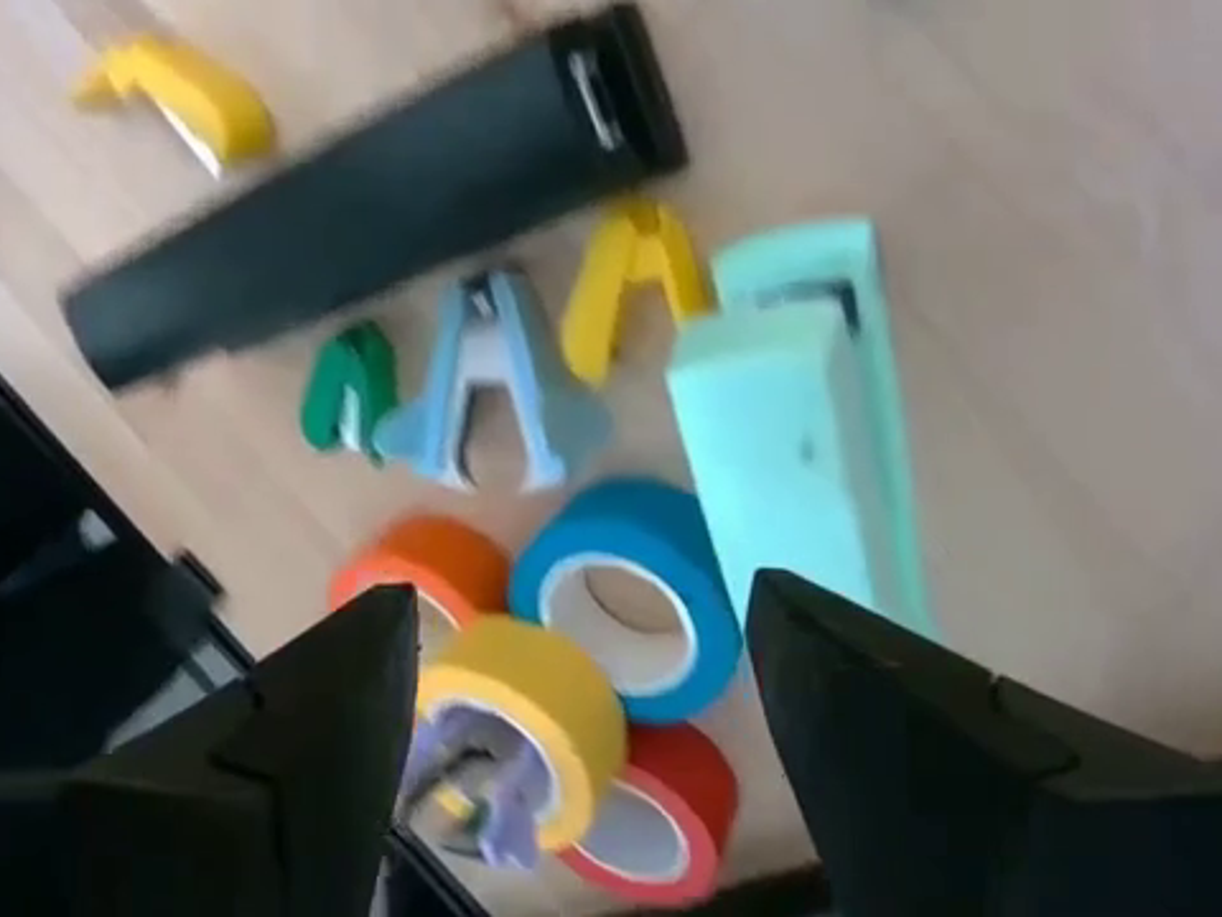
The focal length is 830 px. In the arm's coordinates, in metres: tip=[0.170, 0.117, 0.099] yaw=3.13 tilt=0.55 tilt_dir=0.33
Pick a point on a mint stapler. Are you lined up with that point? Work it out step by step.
Mint stapler: at (803, 419)
Where the gripper would land: (700, 450)
Error right in the image ≈ 0.016 m
Error up in the image ≈ 0.009 m
Image right, in the arm's axes = (cos(yaw), sin(yaw)) = (cos(3.13), sin(3.13)) = (-1.000, 0.012)
Image up, in the arm's axes = (-sin(yaw), cos(yaw)) = (-0.012, -1.000)
Move = error right × image right + error up × image up = 0.016 × (-1.000, 0.012) + 0.009 × (-0.012, -1.000) = (-0.016, -0.009) m
New position = tip + move = (0.170, 0.117) + (-0.016, -0.009) = (0.154, 0.108) m
Distance to move = √((-0.016)² + (-0.009)²) = 0.018 m
Lined up (within 0.02 m)? 0.018 < 0.02, so yes
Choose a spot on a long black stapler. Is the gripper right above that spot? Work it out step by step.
Long black stapler: at (362, 189)
Where the gripper would land: (700, 450)
Error right in the image ≈ -0.074 m
Error up in the image ≈ 0.035 m
Image right, in the arm's axes = (cos(yaw), sin(yaw)) = (cos(3.13), sin(3.13)) = (-1.000, 0.012)
Image up, in the arm's axes = (-sin(yaw), cos(yaw)) = (-0.012, -1.000)
Move = error right × image right + error up × image up = -0.074 × (-1.000, 0.012) + 0.035 × (-0.012, -1.000) = (0.074, -0.036) m
New position = tip + move = (0.170, 0.117) + (0.074, -0.036) = (0.244, 0.081) m
Distance to move = √(0.074² + (-0.036)²) = 0.082 m
Lined up (within 0.02 m)? 0.082 ≥ 0.02, so no
